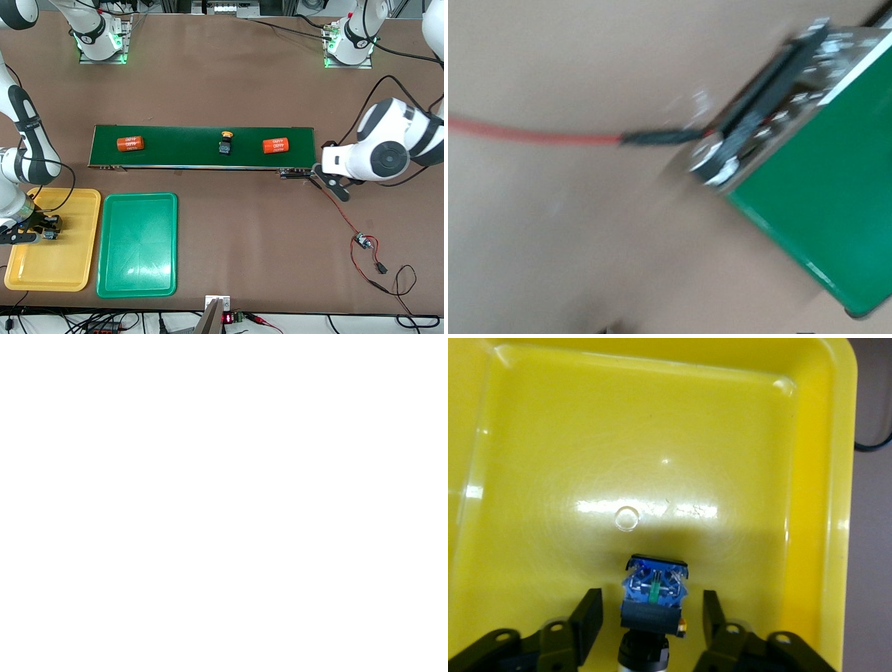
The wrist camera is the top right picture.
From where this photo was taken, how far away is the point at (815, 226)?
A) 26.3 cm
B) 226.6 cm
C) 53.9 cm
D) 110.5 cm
A) 26.3 cm

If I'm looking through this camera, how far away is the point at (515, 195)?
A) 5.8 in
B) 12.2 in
B) 12.2 in

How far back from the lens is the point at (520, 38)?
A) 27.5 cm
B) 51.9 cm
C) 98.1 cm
A) 27.5 cm

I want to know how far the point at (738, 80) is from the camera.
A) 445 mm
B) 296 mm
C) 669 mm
B) 296 mm

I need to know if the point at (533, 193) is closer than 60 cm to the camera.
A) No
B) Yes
B) Yes

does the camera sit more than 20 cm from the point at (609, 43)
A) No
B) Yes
B) Yes

